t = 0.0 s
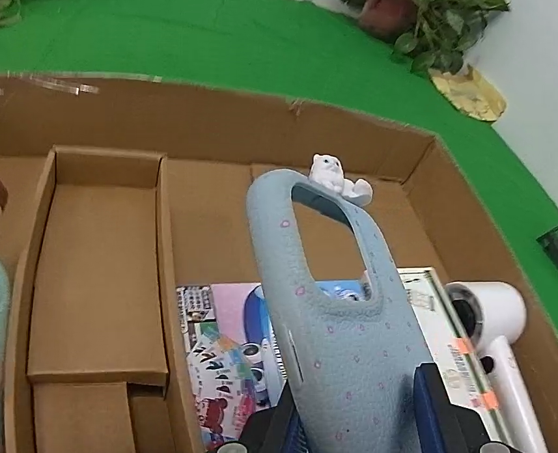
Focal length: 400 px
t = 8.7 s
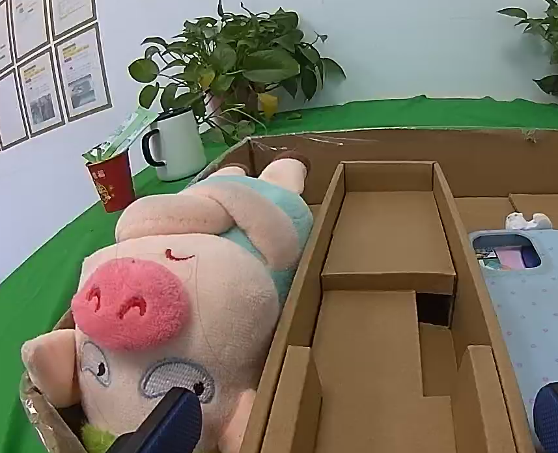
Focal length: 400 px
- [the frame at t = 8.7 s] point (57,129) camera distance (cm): 127.5
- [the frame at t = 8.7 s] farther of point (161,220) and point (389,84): point (389,84)
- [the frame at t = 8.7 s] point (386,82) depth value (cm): 99.0
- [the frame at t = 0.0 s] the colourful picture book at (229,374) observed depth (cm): 19.1
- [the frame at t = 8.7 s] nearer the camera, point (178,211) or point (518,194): point (178,211)
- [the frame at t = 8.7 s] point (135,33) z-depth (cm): 107.5
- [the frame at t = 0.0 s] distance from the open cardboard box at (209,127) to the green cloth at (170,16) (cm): 40.7
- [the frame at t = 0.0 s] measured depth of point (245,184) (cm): 34.4
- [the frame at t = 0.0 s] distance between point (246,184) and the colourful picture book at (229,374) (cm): 18.9
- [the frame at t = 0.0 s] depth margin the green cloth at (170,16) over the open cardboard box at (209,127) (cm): 27.0
